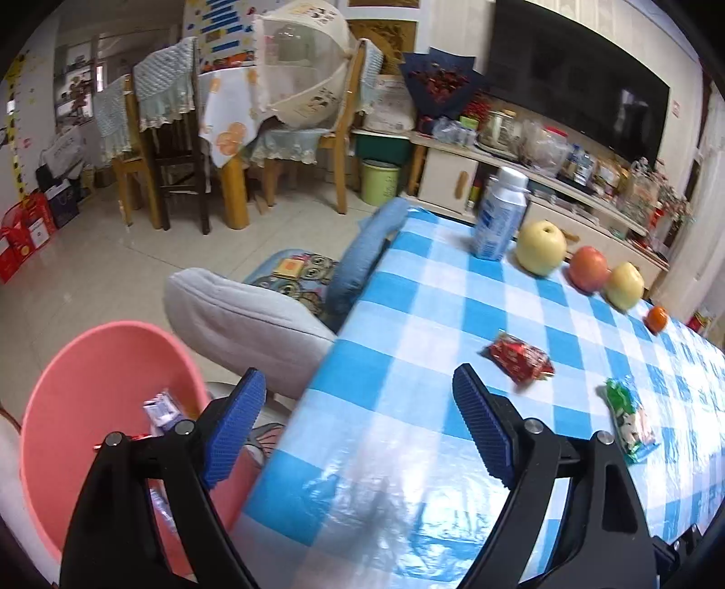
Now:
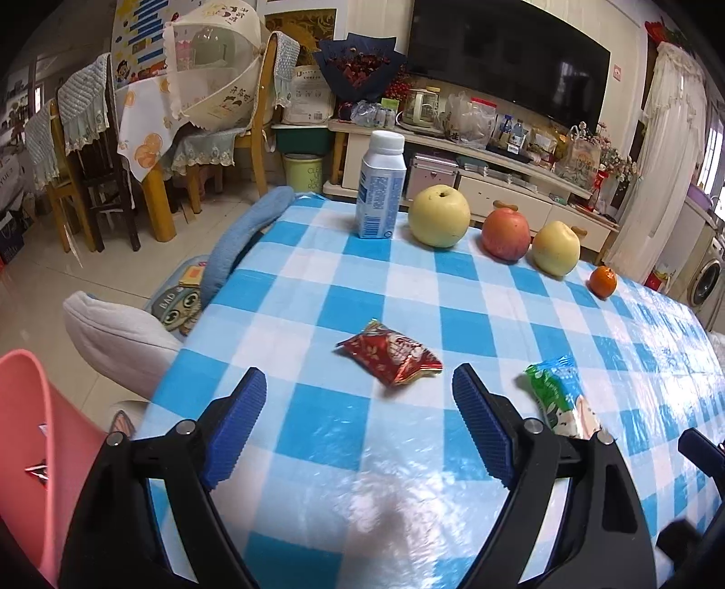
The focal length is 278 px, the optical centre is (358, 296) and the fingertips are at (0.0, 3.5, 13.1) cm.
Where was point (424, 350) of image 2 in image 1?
[547, 358]
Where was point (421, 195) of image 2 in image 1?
[530, 229]
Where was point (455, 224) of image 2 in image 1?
[554, 257]
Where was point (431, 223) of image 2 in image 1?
[537, 254]
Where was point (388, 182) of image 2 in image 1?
[511, 214]
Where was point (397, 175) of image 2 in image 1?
[519, 209]
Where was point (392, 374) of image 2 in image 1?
[525, 374]
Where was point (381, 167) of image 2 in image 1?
[508, 201]
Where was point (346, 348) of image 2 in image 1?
[491, 351]
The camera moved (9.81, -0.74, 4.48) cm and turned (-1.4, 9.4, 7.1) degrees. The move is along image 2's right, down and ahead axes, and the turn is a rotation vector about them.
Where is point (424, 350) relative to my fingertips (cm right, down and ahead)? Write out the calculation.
Same point in image 1: (547, 358)
Lens distortion: too large to triangulate
Estimated depth ≈ 19.7 cm
Right of the camera ≈ 4.9 cm
Down from the camera ≈ 4.0 cm
From the fingertips = (right, down, depth) - fingertips = (4.9, 4.0, 19.7) - (0.0, 3.5, 13.1) = (4.9, 0.5, 6.6) cm
If I closed now, would that point be between the fingertips? no
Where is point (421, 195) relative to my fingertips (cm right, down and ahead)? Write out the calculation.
Same point in image 1: (530, 229)
Lens distortion: too large to triangulate
Estimated depth ≈ 32.9 cm
Right of the camera ≈ 8.0 cm
Down from the camera ≈ -12.6 cm
From the fingertips = (right, down, depth) - fingertips = (8.0, -12.6, 32.9) - (0.0, 3.5, 13.1) = (8.0, -16.1, 19.8) cm
If I closed now, would that point be between the fingertips? no
